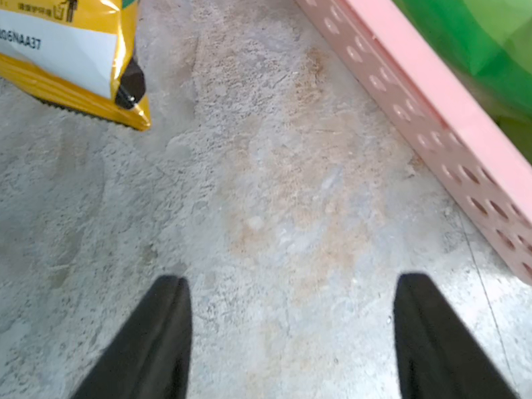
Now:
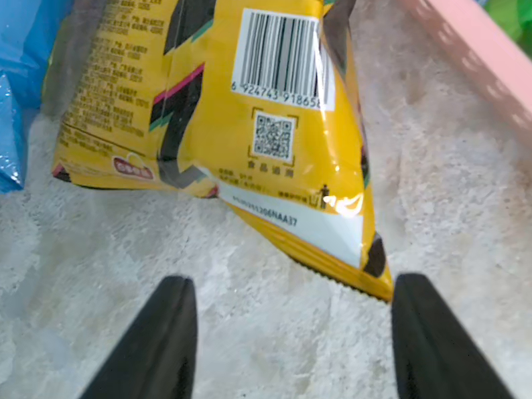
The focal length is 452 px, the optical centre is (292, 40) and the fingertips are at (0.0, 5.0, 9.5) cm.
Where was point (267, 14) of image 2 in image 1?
out of view
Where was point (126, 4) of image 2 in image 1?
out of view
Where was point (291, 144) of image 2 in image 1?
out of view
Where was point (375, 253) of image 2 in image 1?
[130, 79]
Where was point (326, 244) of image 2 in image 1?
[73, 70]
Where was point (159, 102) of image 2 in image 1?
out of view
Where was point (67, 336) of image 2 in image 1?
out of view
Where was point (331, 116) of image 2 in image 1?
out of view
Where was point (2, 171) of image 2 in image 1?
out of view
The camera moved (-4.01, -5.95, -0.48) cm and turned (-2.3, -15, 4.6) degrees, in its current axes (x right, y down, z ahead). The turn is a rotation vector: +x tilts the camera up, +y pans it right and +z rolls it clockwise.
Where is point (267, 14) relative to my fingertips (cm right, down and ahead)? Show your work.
In image 1: out of view, so can't triangulate
Depth by eye ≈ 15.3 cm
Right of the camera = (x − centre x) × depth / focal length = (267 − 292) × 15.3 / 452 = -0.8 cm
Down from the camera = (y − centre y) × depth / focal length = (14 − 40) × 15.3 / 452 = -0.9 cm
Offset = (right, down, depth) − fingertips = (-0.8, -0.9, 15.3) − (0.0, 5.0, 9.5) = (-0.8, -5.9, 5.8) cm
Is that point where the fingertips would close? no
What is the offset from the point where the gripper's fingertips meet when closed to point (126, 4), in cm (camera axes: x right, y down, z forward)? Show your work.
In image 1: out of view, so can't triangulate
Depth by eye ≈ 19.2 cm
Right of the camera = (x − centre x) × depth / focal length = (126 − 292) × 19.2 / 452 = -7.1 cm
Down from the camera = (y − centre y) × depth / focal length = (4 − 40) × 19.2 / 452 = -1.5 cm
Offset = (right, down, depth) − fingertips = (-7.1, -1.5, 19.2) − (0.0, 5.0, 9.5) = (-7.1, -6.5, 9.7) cm
Is that point where the fingertips would close? no
